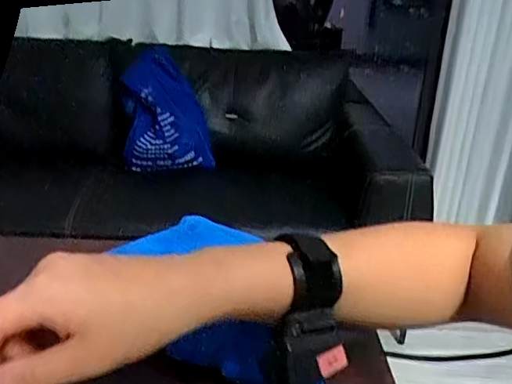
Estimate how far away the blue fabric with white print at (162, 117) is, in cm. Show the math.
Edges: (160, 46), (160, 170)
Actual size ~ 40.0 cm
Apparent size = 170 - 46 = 124 px
Focal length ~ 500 px
Depth = focal length * actual size / apparent size = 500 * 40.0 / 124 = 161.3 cm
